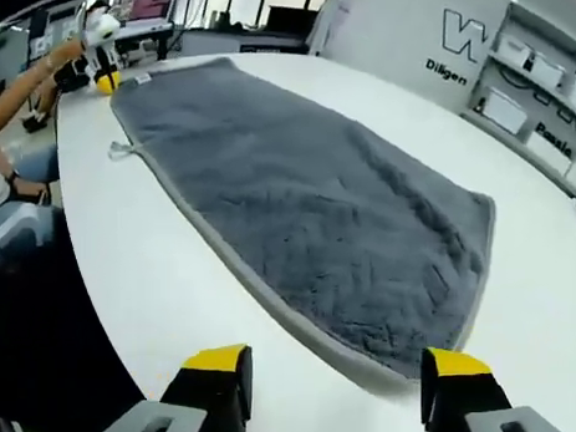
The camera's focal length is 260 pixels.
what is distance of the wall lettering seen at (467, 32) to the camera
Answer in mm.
Estimated at 1653mm.
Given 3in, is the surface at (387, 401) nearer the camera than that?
No
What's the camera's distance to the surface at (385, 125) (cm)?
Estimated at 47.0cm.
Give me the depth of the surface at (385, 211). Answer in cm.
Roughly 24.1cm.
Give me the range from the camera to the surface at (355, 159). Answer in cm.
31.0cm from the camera.
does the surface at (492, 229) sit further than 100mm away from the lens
Yes
